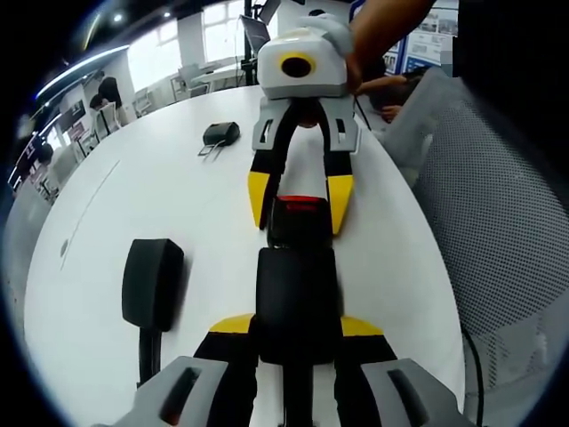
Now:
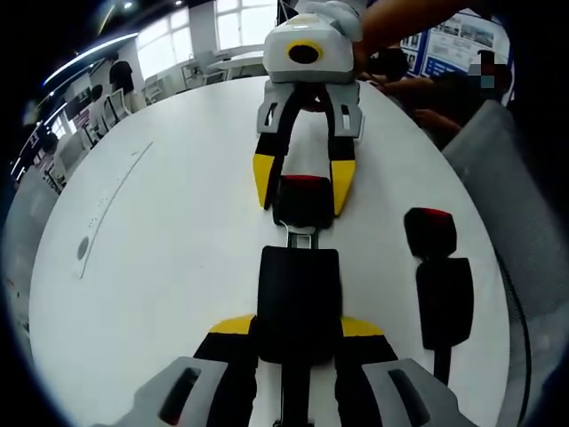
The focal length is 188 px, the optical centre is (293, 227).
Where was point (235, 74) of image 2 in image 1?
[217, 86]
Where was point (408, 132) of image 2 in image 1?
hidden
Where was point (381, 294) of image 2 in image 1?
[228, 282]
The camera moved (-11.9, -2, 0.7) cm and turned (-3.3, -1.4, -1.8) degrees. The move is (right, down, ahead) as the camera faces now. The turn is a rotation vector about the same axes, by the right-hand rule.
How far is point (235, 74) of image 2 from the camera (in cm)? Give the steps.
Same point in image 1: (217, 86)
Lens distortion: too large to triangulate
Estimated depth ≈ 160.1 cm
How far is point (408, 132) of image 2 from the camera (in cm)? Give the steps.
Same point in image 1: hidden, so can't triangulate
Estimated depth ≈ 28.0 cm
